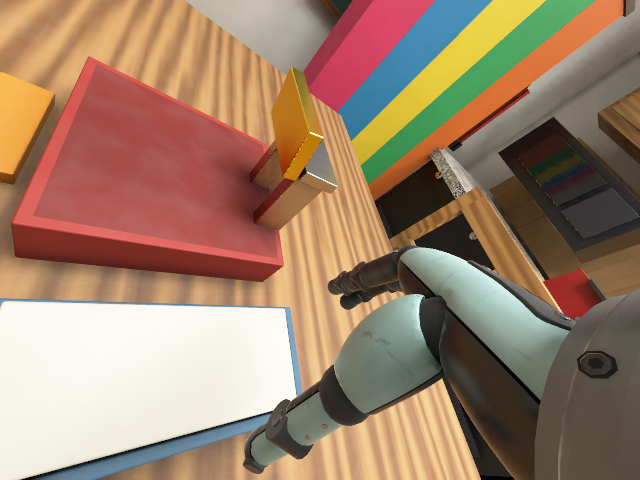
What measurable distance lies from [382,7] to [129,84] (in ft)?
3.007

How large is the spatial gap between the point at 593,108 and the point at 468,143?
2.656ft

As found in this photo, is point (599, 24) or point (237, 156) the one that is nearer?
point (237, 156)

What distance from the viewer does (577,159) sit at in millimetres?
1328

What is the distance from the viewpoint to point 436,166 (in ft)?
4.894

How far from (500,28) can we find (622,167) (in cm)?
153.0

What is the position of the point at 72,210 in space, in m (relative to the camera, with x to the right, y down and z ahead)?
(-0.224, -0.027, 0.233)

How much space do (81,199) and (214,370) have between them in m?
0.202

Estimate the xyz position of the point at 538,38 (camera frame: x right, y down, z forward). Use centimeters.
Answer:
(91.3, -84.2, 107.5)

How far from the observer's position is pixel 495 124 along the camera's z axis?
207.5 cm

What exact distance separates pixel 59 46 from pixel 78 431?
0.510 metres

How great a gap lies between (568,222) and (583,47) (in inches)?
49.70

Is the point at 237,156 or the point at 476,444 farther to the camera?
the point at 476,444

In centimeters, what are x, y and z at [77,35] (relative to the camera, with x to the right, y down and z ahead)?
(-38.3, -32.3, 40.7)

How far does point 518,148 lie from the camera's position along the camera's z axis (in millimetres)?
1534

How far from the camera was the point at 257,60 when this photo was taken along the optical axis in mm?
808

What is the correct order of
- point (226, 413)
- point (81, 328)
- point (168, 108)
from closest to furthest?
1. point (81, 328)
2. point (226, 413)
3. point (168, 108)

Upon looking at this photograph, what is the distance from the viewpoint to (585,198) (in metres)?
1.292

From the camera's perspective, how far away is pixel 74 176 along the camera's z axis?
0.811 ft

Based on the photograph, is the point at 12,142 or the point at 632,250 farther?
the point at 632,250

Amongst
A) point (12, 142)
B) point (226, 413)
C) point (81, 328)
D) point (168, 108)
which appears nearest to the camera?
point (81, 328)

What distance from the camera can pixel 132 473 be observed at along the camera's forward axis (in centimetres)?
22.0

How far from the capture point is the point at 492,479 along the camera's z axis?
4.025 feet
